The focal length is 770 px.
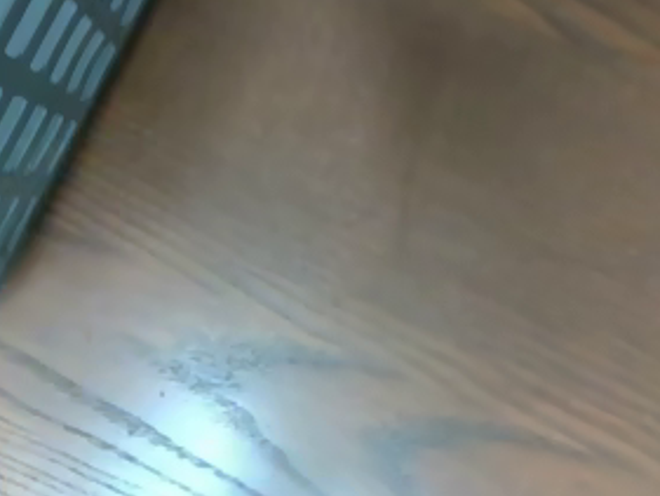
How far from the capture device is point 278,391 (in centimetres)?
37.4

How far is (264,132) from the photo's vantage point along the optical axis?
375mm

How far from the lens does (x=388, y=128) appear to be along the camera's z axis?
37.4 cm

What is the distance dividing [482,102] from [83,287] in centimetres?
21.6

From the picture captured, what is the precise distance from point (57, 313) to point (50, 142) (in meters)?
0.10

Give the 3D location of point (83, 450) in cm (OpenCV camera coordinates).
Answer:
(-12.0, 9.8, 37.6)

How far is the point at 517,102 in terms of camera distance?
37.3 centimetres

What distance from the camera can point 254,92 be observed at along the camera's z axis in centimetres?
37.6

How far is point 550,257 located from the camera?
37.2 centimetres

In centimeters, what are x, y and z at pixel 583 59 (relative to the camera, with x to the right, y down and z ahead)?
(12.6, -9.3, 37.2)

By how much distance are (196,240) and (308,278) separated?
0.06m

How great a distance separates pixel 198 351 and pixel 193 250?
0.161ft

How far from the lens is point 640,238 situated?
37.1 cm

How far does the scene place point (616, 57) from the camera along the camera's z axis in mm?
371

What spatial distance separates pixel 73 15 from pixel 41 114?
0.04 meters

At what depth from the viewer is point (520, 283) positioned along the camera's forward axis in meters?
0.37

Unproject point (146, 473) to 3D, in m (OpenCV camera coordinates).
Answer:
(-0.089, 0.109, 0.376)

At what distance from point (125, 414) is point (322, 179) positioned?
149mm
